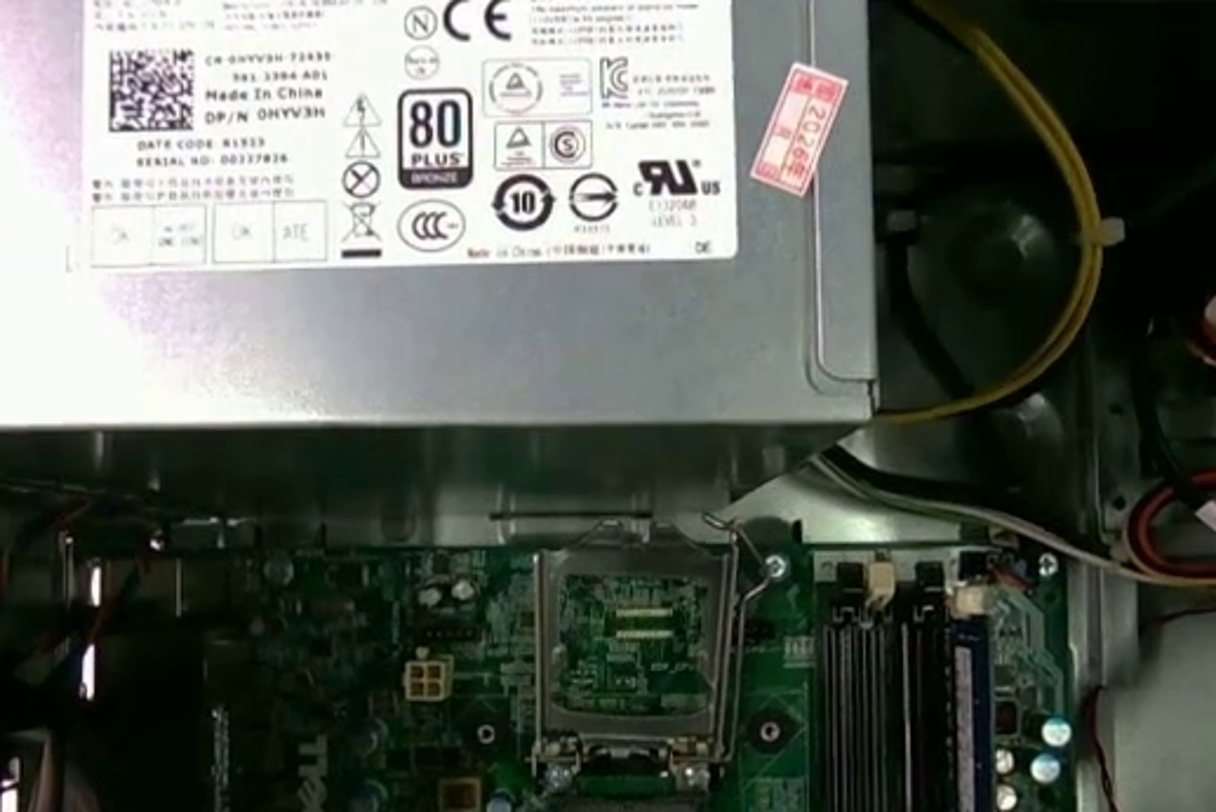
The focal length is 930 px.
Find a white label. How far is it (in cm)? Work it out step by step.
Location: (292, 118)
Edges: (85, 118), (732, 118)
Size in the image = 732 - 85 = 647 px
True size ≈ 7.7 cm
Distance from the camera = focal length * true size / size in the image = 930 * 7.7 / 647 = 11.1 cm
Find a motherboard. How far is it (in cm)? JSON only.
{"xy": [617, 721], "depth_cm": 24.5}
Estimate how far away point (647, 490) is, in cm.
19.0
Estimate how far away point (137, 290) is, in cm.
10.9
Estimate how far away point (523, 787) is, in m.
0.25
